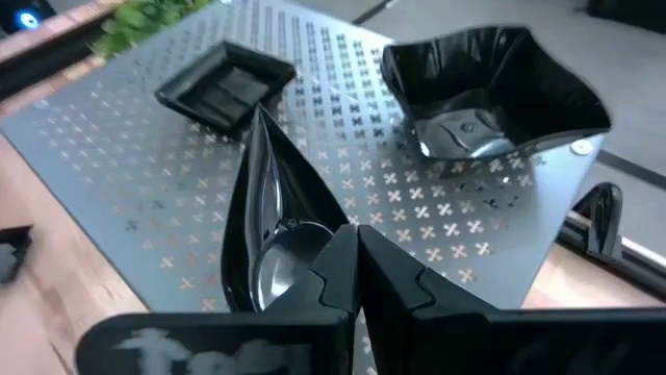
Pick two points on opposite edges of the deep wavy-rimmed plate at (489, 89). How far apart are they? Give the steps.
Actual size ~ 7.1 cm
Edges: (481, 27), (507, 150)
Size in pixels = sqrt((507 - 481)**2 + (150 - 27)**2) = 126 px
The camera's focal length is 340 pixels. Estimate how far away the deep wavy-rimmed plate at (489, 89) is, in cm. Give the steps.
Distance = focal length * actual size / size in pixels = 340 * 7.1 / 126 = 19.2 cm
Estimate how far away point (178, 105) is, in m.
0.199
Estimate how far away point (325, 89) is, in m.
0.226
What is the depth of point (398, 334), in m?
0.067
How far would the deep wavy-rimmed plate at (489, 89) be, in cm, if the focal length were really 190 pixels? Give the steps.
Distance = focal length * actual size / size in pixels = 190 * 7.1 / 126 = 10.7 cm
